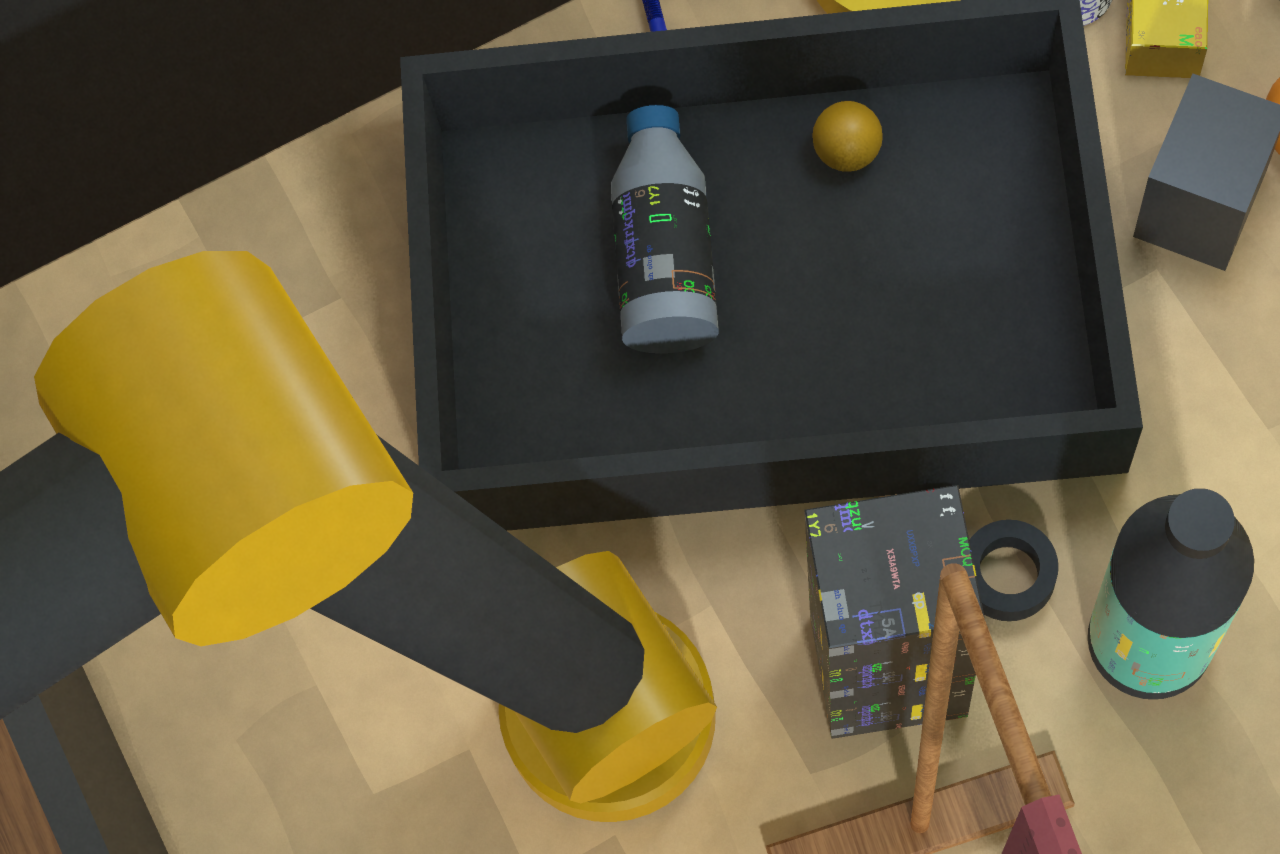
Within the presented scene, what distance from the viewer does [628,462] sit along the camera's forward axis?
1346 millimetres

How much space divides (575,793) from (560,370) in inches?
10.99

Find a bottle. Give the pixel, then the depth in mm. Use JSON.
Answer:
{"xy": [1170, 593], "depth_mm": 1207}

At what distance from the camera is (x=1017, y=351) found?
1.427m

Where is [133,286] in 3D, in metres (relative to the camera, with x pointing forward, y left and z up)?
(0.796, 0.158, 0.044)

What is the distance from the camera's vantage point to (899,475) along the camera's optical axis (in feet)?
4.517

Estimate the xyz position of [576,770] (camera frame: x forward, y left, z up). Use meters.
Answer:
(1.249, 0.031, -0.168)

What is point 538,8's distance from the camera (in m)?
2.013

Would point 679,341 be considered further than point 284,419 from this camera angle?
Yes

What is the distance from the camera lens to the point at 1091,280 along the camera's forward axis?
1.387 metres

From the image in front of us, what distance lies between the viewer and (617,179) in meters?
1.435

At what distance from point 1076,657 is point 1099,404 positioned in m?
0.141

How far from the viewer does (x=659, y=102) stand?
4.877ft

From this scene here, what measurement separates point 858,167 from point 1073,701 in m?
0.325

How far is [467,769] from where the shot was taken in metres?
1.374

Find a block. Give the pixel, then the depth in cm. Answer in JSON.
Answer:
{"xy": [1208, 172], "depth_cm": 137.2}

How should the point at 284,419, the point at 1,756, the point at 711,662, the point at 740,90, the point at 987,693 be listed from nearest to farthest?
the point at 284,419
the point at 987,693
the point at 711,662
the point at 740,90
the point at 1,756

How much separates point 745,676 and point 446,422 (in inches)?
8.38

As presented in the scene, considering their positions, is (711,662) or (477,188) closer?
(711,662)
